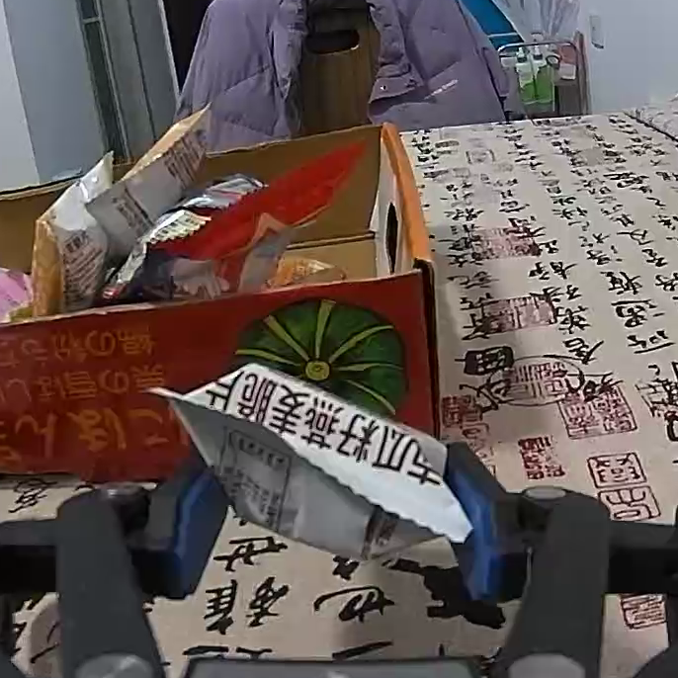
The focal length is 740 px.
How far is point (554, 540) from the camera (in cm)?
8.1
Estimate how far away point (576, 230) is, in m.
0.422
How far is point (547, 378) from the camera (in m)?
0.282
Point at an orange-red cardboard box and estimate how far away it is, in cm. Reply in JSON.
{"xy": [54, 394], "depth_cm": 23.7}
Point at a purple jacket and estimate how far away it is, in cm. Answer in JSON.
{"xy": [439, 73], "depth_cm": 120.8}
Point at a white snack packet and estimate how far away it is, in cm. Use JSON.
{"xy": [329, 475], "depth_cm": 11.4}
